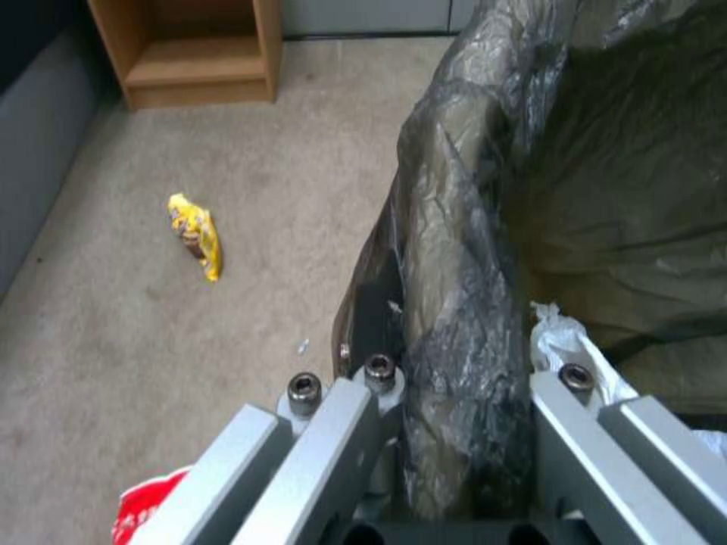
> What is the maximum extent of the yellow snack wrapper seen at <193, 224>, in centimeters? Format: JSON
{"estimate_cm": 17.1}
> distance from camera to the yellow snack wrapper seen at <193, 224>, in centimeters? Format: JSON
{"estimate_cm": 74.3}
